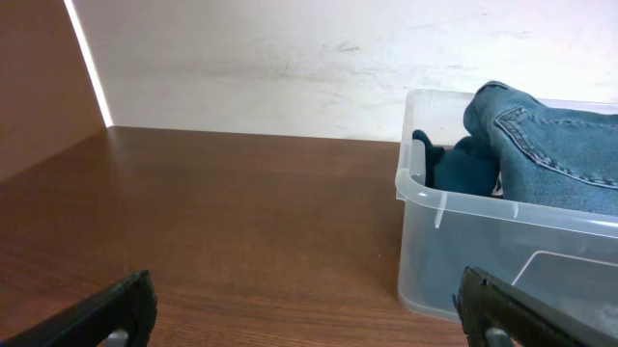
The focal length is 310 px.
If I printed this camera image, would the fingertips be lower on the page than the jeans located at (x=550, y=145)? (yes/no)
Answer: Yes.
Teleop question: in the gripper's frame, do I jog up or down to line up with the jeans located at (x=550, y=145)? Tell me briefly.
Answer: It's down.
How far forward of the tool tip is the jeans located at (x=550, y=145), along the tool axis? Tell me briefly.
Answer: 7.2 inches ahead.
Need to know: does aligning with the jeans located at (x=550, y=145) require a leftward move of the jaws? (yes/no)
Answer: no
